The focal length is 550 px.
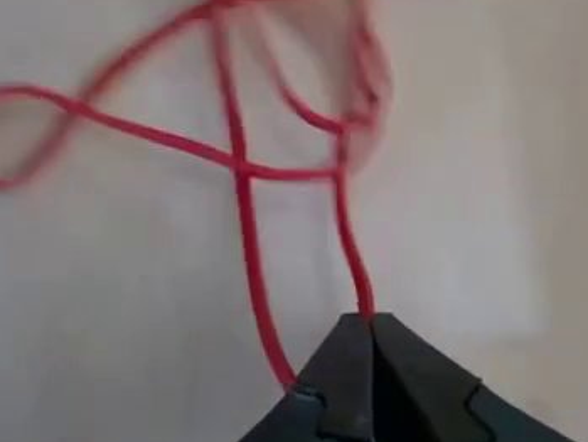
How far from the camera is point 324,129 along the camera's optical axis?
14.9cm

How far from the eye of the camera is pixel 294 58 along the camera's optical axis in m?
0.152

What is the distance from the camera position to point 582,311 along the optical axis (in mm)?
148

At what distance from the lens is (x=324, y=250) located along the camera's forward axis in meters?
0.142

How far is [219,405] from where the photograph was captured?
0.430ft

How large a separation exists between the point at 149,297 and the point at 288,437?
82mm

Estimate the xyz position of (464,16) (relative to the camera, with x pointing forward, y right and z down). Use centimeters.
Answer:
(16.2, 5.0, -5.9)

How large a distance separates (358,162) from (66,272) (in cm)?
7.9

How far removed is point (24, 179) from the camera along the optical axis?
137 millimetres

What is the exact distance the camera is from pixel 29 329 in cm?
13.0

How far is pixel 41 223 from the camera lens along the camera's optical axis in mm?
135

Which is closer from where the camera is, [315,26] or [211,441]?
[211,441]

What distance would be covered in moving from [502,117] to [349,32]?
1.95 inches

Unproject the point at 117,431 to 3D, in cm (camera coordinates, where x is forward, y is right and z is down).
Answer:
(12.7, -4.2, 4.9)

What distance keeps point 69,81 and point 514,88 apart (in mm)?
122

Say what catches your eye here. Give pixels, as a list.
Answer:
- red band [260,171]
